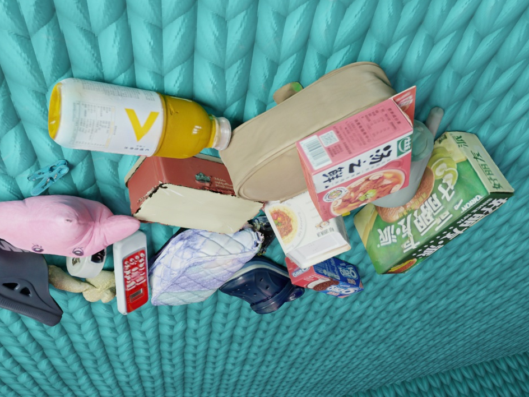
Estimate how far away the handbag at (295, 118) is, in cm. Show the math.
Opposite edges: (236, 195), (379, 66)
Real size parallel to the image plane ~ 22.3 cm
Size in pixels = sqrt((379 - 236)**2 + (195 - 66)**2) = 193 px
Focal length ~ 510 px
Distance = focal length * real size / size in pixels = 510 * 22.3 / 193 = 58.9 cm
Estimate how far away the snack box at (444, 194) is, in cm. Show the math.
Opposite edges: (364, 244), (490, 156)
Real size parallel to the image plane ~ 24.0 cm
Size in pixels = sqrt((490 - 364)**2 + (244 - 156)**2) = 154 px
Distance = focal length * real size / size in pixels = 510 * 24.0 / 154 = 79.5 cm
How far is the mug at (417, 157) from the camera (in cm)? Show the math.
Opposite edges: (440, 107), (388, 207)
Real size parallel to the image plane ~ 15.4 cm
Size in pixels = sqrt((440 - 388)**2 + (207 - 107)**2) = 113 px
Distance = focal length * real size / size in pixels = 510 * 15.4 / 113 = 69.5 cm
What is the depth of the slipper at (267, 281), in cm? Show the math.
Opposite edges: (219, 289), (304, 291)
Real size parallel to the image plane ~ 16.2 cm
Size in pixels = sqrt((304 - 219)**2 + (291 - 289)**2) = 85 px
Distance = focal length * real size / size in pixels = 510 * 16.2 / 85 = 97.2 cm
